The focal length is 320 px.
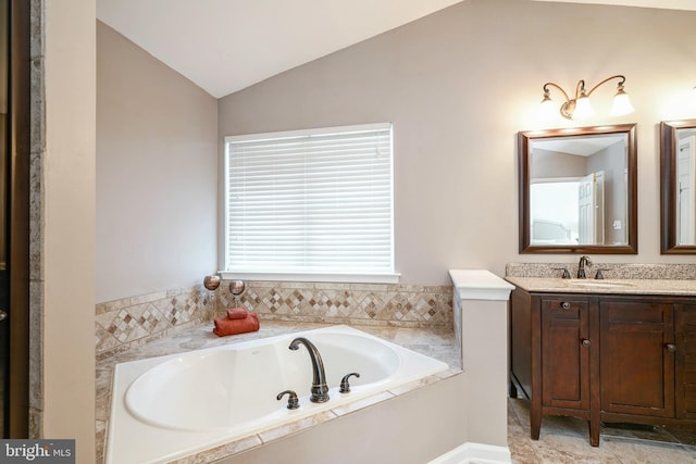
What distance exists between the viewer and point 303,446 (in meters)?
1.23

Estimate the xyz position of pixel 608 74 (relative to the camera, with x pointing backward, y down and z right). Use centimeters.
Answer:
(-225, -110, 181)

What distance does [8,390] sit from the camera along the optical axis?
2.22 feet

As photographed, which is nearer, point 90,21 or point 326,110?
point 90,21

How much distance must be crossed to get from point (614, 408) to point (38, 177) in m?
2.63

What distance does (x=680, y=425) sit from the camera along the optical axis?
68.1 inches

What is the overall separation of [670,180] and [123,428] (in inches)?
129

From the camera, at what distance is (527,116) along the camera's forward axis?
2.34 meters

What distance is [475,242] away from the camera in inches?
94.9

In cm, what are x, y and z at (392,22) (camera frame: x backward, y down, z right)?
(-243, -158, 33)

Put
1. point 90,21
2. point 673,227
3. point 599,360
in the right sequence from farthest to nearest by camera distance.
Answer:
point 673,227
point 599,360
point 90,21

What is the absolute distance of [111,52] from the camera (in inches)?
73.6

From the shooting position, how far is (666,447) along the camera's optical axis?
183 cm

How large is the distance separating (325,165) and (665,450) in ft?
9.03

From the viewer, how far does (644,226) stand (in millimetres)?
2199

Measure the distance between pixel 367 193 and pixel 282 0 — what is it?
4.51ft

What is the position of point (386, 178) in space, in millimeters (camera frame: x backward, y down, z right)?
(-2547, -419, 303)

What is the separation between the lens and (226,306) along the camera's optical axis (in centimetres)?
277

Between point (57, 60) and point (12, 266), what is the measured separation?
17.8 inches

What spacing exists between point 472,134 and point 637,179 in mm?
1129

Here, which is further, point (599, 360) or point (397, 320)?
point (397, 320)

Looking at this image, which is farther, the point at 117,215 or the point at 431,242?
the point at 431,242

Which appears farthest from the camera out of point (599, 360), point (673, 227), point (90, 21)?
point (673, 227)
